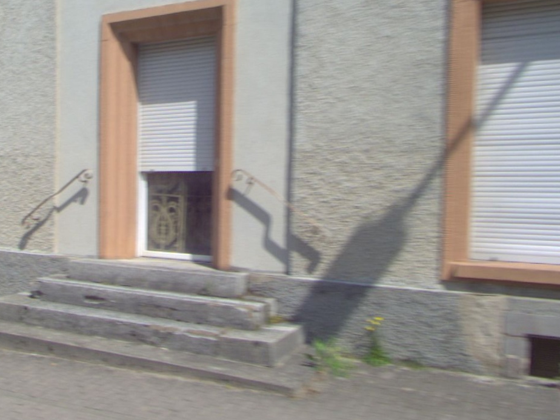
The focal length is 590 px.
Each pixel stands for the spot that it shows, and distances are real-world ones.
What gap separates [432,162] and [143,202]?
9.84ft

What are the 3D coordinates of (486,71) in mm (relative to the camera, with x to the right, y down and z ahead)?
(1573, -1037, 5036)

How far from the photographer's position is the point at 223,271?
5616mm

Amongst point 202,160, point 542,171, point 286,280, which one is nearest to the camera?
point 542,171

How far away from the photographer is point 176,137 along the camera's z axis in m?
6.15

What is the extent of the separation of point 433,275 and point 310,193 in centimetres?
117

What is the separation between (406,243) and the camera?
5.05 metres

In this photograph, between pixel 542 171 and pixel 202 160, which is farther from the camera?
pixel 202 160

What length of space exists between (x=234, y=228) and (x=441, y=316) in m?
1.89

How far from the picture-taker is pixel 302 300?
531 cm

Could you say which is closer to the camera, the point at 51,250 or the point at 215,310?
the point at 215,310

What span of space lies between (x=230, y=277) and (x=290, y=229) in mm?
678

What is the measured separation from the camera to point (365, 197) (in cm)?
514

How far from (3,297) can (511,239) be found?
470 centimetres

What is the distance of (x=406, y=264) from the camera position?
5050 mm

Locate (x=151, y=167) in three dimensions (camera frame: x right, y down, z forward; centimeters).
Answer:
(-138, -44, 628)

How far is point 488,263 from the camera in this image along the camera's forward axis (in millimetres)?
5011

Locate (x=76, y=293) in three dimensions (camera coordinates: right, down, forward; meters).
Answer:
(-1.96, 0.78, 5.51)

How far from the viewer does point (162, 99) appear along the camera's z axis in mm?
6182

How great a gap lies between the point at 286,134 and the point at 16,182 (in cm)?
329

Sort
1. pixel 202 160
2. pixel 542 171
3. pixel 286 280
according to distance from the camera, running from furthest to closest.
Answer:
pixel 202 160
pixel 286 280
pixel 542 171

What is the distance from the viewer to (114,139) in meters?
6.07

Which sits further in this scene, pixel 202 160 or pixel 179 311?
pixel 202 160
